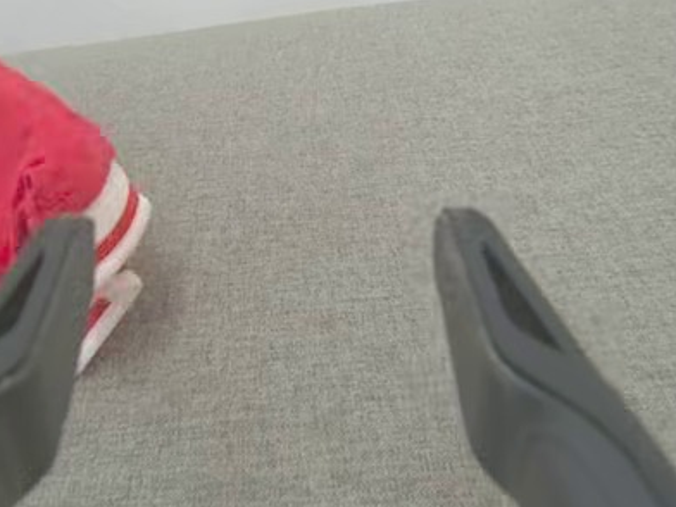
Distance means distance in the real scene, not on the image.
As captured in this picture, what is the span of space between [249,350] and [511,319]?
5.67 inches

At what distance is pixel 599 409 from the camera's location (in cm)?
8.2

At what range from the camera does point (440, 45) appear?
379 mm

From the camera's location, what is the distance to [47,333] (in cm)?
9.1

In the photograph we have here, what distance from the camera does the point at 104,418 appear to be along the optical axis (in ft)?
0.718

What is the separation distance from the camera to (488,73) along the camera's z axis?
349mm

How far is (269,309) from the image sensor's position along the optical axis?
24.5 centimetres

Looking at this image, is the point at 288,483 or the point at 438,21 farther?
the point at 438,21

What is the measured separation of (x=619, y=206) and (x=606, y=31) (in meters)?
0.140

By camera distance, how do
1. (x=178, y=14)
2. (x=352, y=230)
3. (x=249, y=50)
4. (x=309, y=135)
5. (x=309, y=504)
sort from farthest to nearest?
(x=178, y=14) > (x=249, y=50) > (x=309, y=135) > (x=352, y=230) > (x=309, y=504)

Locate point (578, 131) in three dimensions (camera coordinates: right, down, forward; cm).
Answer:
(8.5, -4.3, 30.1)

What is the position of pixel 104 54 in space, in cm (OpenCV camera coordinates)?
(-11.9, -10.2, 42.2)

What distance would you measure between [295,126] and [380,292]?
0.105 meters

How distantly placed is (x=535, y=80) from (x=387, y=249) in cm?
12.2

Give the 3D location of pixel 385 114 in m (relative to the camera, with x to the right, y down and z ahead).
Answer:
(0.019, -0.054, 0.326)

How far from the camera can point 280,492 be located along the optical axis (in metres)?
0.200

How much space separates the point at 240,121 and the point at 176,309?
11.2 centimetres

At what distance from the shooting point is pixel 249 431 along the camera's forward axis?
21.3cm

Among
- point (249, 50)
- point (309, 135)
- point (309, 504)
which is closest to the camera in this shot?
point (309, 504)

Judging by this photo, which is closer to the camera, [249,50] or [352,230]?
[352,230]

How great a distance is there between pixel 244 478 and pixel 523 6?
0.305m

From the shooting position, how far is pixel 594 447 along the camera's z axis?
0.078m
